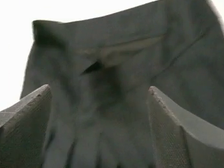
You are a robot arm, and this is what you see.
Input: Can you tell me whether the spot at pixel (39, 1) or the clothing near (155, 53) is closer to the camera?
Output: the clothing near (155, 53)
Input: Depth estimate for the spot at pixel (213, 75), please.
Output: roughly 10.2 inches
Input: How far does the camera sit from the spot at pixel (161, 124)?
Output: roughly 4.4 inches
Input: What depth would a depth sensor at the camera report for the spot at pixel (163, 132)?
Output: roughly 4.1 inches
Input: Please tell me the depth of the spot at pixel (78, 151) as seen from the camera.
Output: roughly 14.7 inches
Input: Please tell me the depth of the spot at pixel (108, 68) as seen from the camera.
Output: roughly 13.1 inches
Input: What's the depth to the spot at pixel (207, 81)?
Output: roughly 10.4 inches
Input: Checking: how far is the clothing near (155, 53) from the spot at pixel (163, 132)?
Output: roughly 7.7 inches
